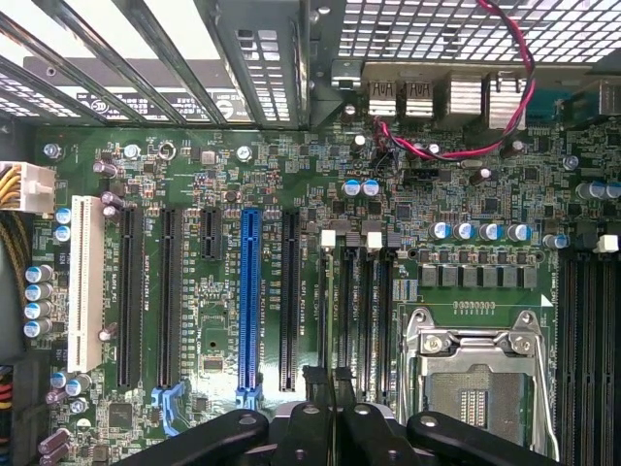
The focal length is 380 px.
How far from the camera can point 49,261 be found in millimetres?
196

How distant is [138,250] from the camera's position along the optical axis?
0.195 m

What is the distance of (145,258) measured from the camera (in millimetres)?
197

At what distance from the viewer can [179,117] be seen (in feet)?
0.610

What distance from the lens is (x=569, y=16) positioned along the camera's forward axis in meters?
0.129

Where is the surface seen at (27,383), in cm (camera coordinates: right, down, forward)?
(-13.4, 7.0, 18.0)

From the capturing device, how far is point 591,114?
18.1 centimetres

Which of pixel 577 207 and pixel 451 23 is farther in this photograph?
pixel 577 207

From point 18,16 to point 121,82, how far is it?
0.042 meters

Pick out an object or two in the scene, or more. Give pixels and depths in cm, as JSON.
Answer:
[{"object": "bare processor socket", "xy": [477, 374], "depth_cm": 19.4}, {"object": "white clip", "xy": [328, 237], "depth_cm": 18.0}]

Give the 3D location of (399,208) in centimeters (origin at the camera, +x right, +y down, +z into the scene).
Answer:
(4.6, -1.5, 19.8)

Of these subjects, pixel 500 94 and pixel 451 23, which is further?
pixel 500 94

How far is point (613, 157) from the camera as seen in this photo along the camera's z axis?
0.200 m

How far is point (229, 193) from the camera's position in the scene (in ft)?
0.650

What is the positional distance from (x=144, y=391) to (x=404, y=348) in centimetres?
13.6

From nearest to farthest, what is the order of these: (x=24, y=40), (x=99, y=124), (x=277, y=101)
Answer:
1. (x=24, y=40)
2. (x=277, y=101)
3. (x=99, y=124)

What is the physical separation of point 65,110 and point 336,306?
16.0 centimetres

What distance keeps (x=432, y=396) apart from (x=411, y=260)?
0.230 feet
